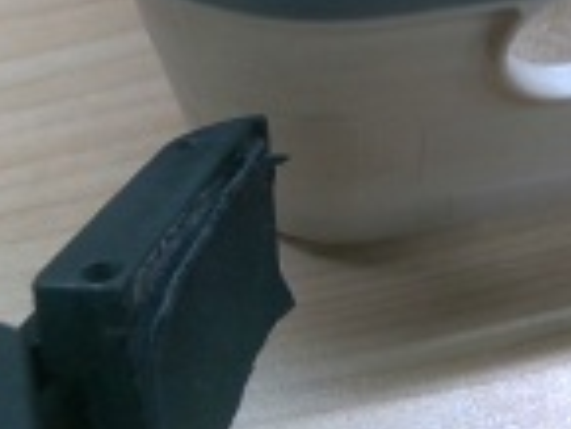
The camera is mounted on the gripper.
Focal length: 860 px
**What depth does the camera see point [513, 367] at? A rough figure will do. Spell it out.**
fifteen centimetres

**What depth does the camera see point [403, 230] at? A rough figure will do. Spell it out.**
sixteen centimetres

**What depth does the camera see point [80, 206] at? A rough figure will do. Spell it out.**
eighteen centimetres

